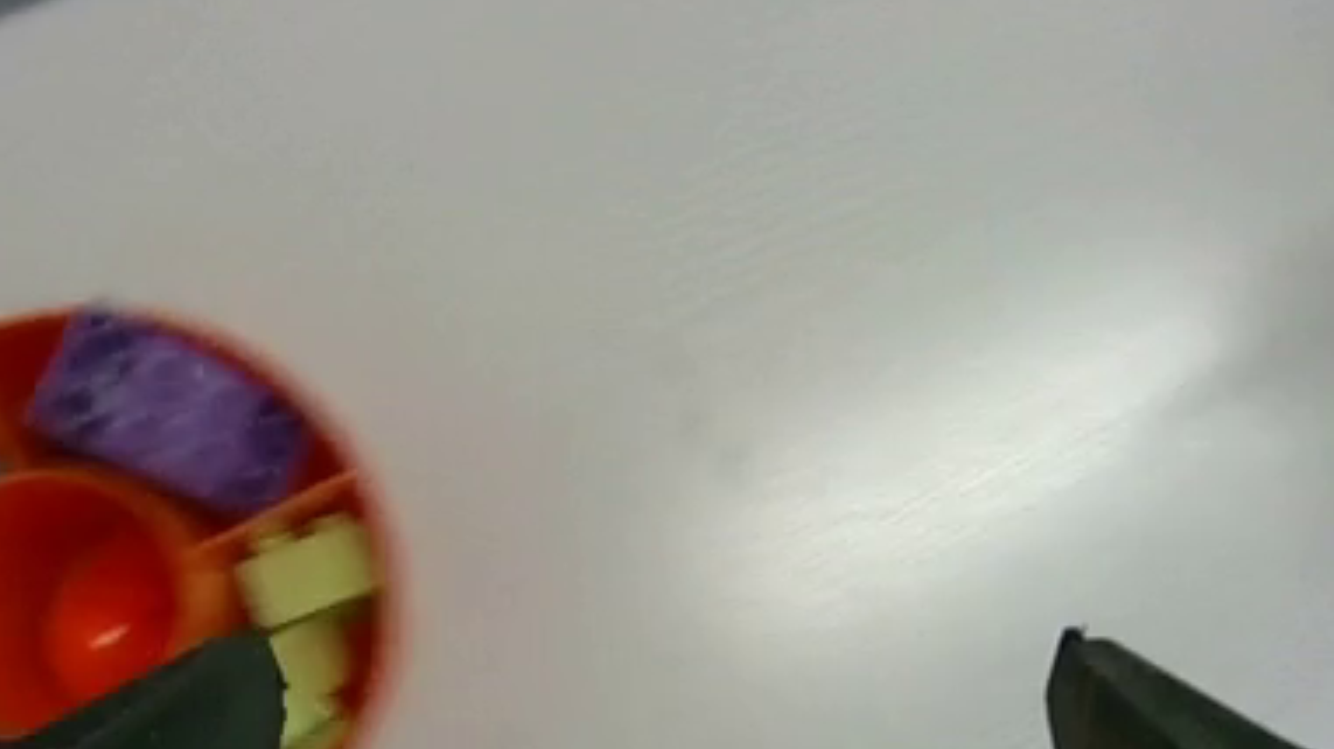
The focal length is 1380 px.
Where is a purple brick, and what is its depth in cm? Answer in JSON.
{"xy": [134, 393], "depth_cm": 33.4}
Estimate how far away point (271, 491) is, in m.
0.35
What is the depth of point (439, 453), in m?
0.44
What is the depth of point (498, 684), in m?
0.43
